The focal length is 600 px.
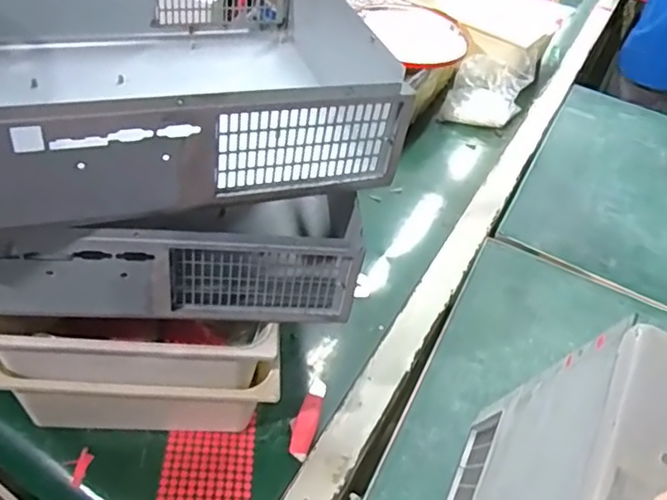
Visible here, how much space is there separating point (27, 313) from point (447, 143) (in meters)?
0.803

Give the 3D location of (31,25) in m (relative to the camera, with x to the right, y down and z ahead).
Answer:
(-0.328, -0.245, 0.623)

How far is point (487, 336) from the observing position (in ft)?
2.611

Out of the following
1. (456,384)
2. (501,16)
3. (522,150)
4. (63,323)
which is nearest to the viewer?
(63,323)

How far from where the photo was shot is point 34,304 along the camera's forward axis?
518 millimetres

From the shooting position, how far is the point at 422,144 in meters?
1.110

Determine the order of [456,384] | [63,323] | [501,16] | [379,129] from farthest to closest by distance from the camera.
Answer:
[501,16] > [456,384] > [63,323] > [379,129]

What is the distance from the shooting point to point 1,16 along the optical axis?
602 millimetres

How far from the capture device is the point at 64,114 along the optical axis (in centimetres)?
38.7

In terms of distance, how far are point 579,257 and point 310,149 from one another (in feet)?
1.984

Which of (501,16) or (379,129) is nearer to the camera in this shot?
(379,129)

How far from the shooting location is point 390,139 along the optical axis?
1.676 feet

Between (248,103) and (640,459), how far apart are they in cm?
33.1

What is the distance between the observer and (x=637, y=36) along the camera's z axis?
156.9cm

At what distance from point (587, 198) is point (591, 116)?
0.905ft

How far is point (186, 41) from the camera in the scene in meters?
0.685

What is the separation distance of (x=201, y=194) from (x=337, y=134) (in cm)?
12.2

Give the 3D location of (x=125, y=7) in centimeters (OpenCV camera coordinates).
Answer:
(-23.2, -27.2, 64.3)

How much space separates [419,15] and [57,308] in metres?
0.885

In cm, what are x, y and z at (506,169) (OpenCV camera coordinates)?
(30.2, -14.5, 106.4)

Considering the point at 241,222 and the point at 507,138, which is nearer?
the point at 241,222

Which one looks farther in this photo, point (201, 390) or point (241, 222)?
point (241, 222)

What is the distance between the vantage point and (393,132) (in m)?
0.507
